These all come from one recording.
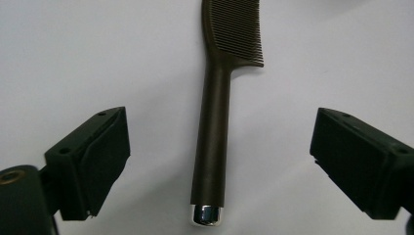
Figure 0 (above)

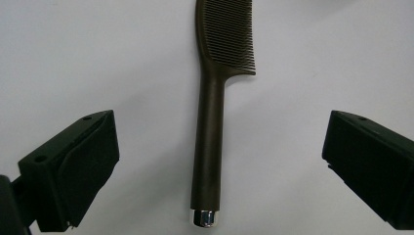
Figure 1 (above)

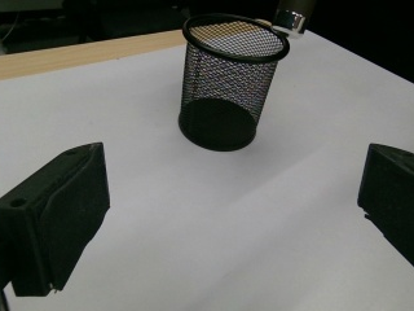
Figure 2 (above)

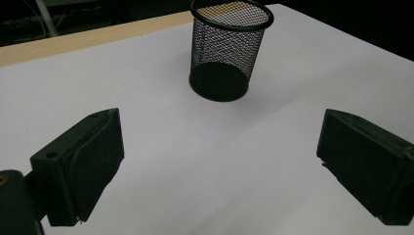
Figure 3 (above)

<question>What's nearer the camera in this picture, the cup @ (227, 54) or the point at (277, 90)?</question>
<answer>The cup @ (227, 54)</answer>
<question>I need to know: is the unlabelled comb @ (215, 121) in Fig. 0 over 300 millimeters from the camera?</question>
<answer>No</answer>
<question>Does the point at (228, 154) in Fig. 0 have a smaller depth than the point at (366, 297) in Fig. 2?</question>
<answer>Yes</answer>
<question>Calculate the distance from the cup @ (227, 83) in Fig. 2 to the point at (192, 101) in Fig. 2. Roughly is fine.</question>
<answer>42 millimeters</answer>
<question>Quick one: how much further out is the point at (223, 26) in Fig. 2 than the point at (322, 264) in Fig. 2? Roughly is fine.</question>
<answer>62 millimeters</answer>
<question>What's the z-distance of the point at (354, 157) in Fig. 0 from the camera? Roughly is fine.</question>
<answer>71 millimeters</answer>
